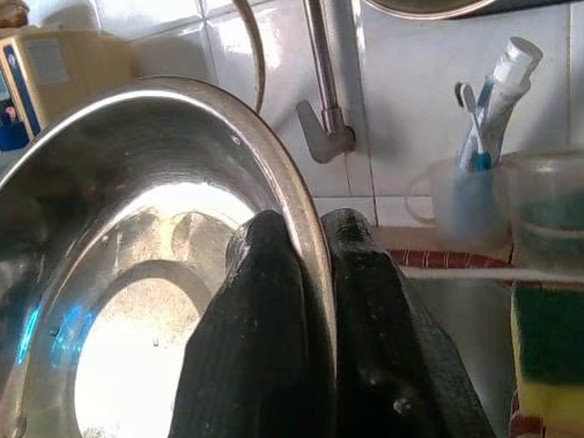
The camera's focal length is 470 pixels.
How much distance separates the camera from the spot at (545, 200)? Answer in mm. Approximately 354 mm
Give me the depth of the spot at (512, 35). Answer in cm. Approximately 42.3 cm
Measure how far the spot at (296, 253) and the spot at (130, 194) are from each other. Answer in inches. Approximately 4.5 in
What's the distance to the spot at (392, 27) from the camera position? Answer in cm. Approximately 46.7 cm
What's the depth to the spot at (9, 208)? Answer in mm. Approximately 162 mm
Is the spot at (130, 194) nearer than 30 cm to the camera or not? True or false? True
